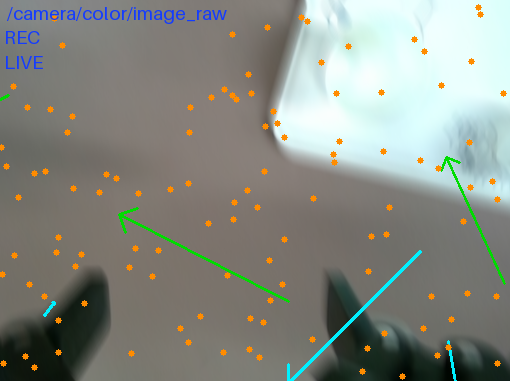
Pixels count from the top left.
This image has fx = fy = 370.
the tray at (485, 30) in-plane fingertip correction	23.9 cm to the right and 16.4 cm up
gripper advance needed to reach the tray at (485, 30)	19.4 cm
